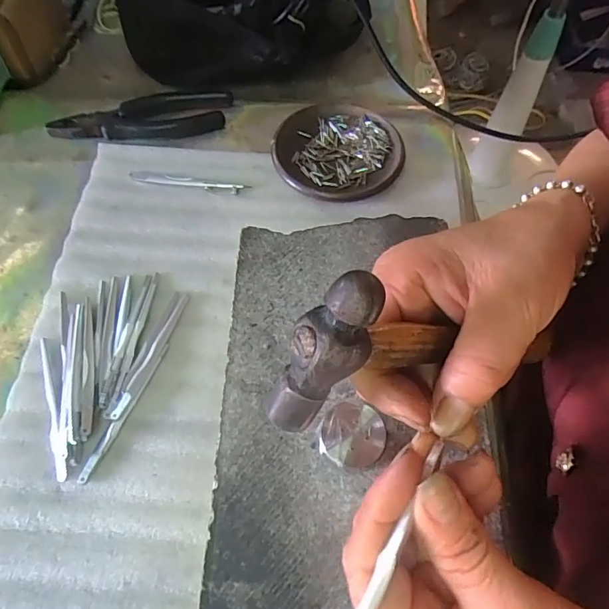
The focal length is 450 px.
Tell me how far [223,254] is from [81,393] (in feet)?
0.477

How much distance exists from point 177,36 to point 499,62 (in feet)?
3.513

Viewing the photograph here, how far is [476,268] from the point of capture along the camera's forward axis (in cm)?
17.8

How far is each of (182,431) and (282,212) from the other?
0.193 meters

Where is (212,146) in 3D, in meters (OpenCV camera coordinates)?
(-0.085, -0.146, 0.417)

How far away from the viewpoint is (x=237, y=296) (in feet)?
0.941

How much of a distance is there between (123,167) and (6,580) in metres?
0.318

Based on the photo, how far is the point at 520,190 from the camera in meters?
1.008

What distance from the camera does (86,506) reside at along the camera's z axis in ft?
0.928

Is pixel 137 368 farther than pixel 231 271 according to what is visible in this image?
No

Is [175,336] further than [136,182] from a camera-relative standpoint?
No

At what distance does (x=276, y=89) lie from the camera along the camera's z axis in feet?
1.575

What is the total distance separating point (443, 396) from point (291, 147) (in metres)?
0.304

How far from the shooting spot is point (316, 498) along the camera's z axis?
23.6 cm

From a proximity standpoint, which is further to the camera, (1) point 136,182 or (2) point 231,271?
(1) point 136,182

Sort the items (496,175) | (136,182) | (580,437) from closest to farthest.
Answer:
(580,437) < (136,182) < (496,175)

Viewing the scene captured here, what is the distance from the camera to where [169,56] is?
18.32 inches

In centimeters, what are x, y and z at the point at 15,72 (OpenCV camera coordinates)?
(-29.5, -23.7, 46.2)

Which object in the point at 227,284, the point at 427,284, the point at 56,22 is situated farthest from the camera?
the point at 56,22

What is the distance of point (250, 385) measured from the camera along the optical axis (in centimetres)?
26.2

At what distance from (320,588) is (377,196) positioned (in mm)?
288

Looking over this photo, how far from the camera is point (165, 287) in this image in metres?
0.353

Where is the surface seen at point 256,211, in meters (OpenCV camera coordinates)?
(-0.041, -0.080, 0.388)
